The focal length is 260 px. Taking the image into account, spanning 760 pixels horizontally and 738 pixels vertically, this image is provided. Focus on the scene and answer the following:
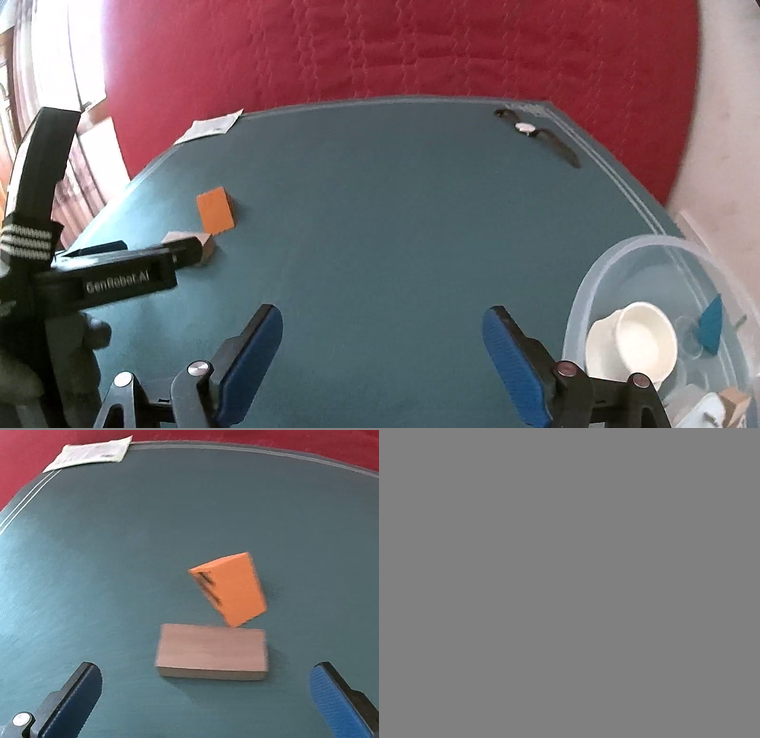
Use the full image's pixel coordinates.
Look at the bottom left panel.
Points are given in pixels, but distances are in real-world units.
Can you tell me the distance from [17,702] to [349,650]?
0.717 feet

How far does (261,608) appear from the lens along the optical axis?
0.166 m

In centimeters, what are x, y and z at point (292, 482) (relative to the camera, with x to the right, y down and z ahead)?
(14.0, -14.1, 31.2)

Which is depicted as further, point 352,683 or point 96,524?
point 96,524

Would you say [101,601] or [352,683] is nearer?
[352,683]

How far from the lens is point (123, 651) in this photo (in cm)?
14.8

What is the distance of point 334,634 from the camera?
0.502 feet

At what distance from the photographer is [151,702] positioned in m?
0.127

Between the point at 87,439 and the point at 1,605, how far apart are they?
41.2cm

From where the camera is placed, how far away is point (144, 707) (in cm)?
12.5

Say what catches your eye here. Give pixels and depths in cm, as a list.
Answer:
- flat brown block [212, 652]: 13.4 cm
- white paper slip [89, 455]: 37.5 cm
- teal table mat [81, 554]: 21.0 cm
- orange box [231, 588]: 15.9 cm

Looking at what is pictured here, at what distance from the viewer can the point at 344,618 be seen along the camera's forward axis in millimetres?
162

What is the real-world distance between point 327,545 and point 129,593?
0.608 feet

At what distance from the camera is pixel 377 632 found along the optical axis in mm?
152

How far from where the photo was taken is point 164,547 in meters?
0.214

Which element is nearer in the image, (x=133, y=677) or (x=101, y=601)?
(x=133, y=677)

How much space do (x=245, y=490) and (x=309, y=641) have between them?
202 millimetres

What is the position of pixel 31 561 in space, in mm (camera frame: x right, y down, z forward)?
(-149, -22, 207)
